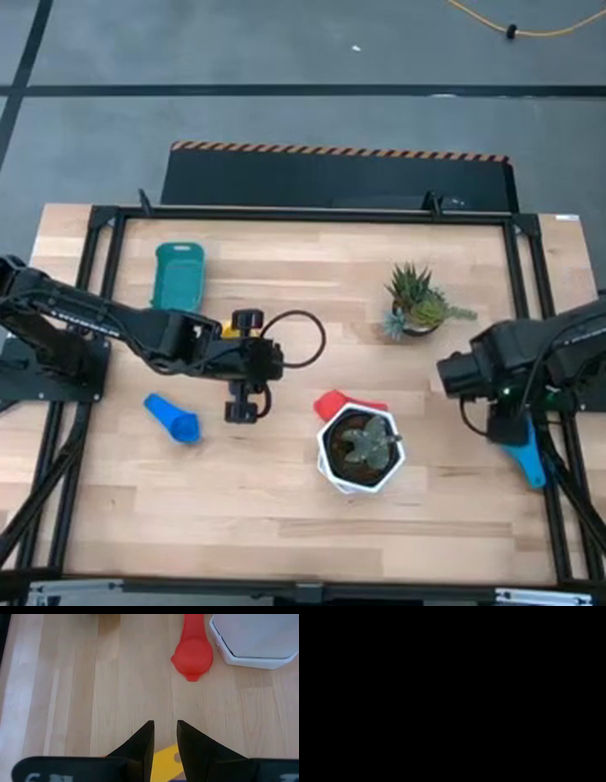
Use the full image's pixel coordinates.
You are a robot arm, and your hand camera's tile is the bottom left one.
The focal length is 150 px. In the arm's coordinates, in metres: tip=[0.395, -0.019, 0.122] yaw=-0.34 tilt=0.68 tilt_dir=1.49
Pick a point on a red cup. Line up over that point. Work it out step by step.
Red cup: at (191, 653)
Going straight down, the gripper lands at: (175, 737)
Gap right in the image ≈ 0.032 m
Gap up in the image ≈ 0.115 m
Image right, in the arm's axes = (cos(yaw), sin(yaw)) = (cos(-0.34), sin(-0.34)) = (0.943, -0.333)
Image up, in the arm's axes = (-sin(yaw), cos(yaw)) = (0.333, 0.943)
Move = gap right × image right + gap up × image up = 0.032 × (0.943, -0.333) + 0.115 × (0.333, 0.943) = (0.068, 0.098) m
New position = tip + move = (0.395, -0.019) + (0.068, 0.098) = (0.463, 0.079) m
Length of the move = √(0.068² + 0.098²) = 0.119 m
Lined up already (within 0.02 m)? 0.119 ≥ 0.02, so no
